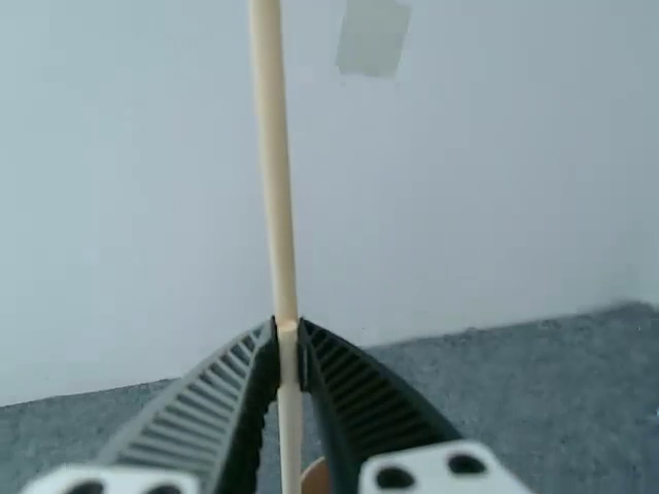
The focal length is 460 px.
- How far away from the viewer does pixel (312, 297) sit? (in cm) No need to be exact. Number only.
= 53
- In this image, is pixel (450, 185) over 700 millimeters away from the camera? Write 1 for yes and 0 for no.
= 0
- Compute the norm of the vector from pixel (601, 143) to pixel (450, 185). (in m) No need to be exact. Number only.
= 0.19
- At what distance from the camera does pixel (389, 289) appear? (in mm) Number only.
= 554
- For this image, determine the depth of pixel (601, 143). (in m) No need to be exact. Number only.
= 0.53
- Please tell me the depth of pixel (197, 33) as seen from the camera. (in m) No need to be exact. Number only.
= 0.36
